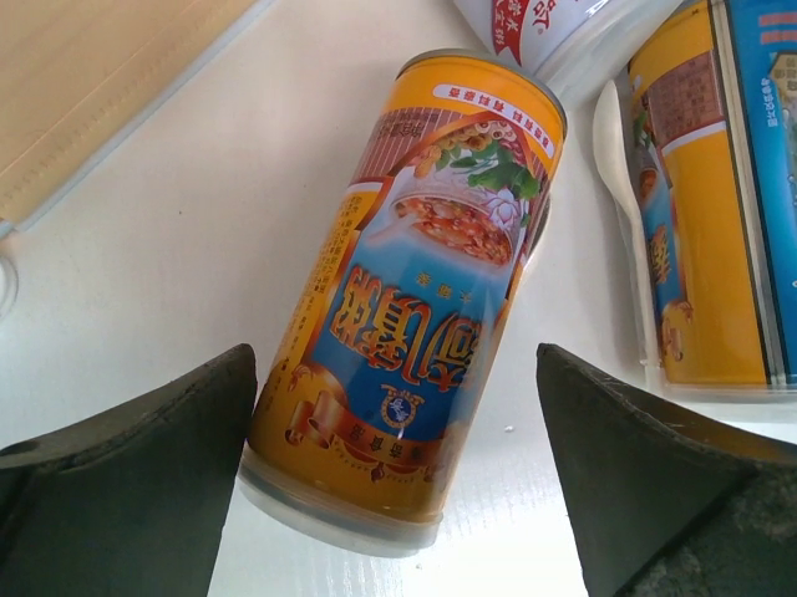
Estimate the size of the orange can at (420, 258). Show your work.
True span ~ 14.1 cm
Edges: (322, 538), (490, 59)
Apparent span = sqrt((490 - 322)**2 + (538 - 59)**2) = 508 px
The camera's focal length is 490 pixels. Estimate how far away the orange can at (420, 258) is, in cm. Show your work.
Distance from the camera = focal length * true span / apparent span = 490 * 14.1 / 508 = 13.6 cm
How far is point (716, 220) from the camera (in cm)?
15.6
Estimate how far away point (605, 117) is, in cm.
19.6
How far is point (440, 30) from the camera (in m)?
0.215
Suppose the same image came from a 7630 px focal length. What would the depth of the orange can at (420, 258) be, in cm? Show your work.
Distance from the camera = focal length * true span / apparent span = 7630 * 14.1 / 508 = 211.8 cm
